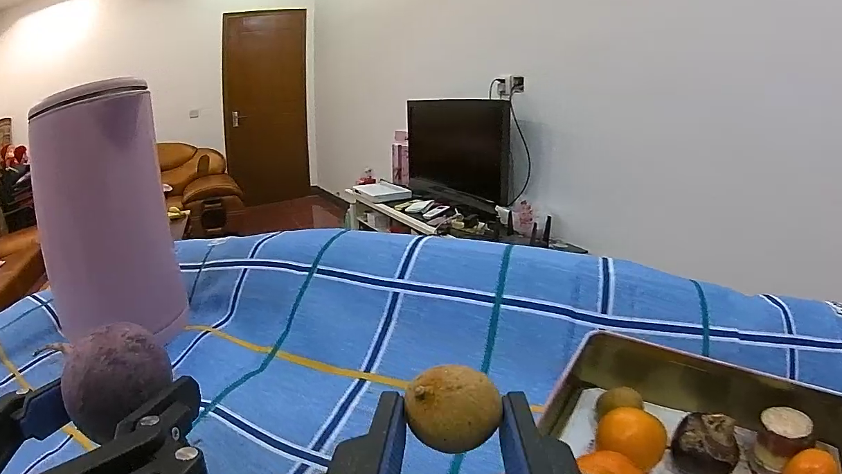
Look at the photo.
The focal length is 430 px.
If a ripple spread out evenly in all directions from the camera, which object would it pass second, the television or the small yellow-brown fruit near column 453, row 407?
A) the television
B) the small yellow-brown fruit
A
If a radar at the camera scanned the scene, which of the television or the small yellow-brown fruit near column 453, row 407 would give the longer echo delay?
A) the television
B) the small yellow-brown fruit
A
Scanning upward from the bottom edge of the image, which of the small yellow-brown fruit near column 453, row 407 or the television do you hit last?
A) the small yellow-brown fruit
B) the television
B
